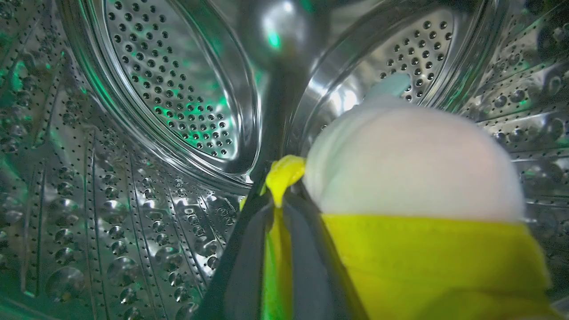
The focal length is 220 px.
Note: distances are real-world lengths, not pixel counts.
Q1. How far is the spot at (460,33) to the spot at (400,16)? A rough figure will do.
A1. 85 mm

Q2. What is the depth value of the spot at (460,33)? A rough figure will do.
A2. 280 mm

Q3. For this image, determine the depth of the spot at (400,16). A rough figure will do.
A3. 284 mm

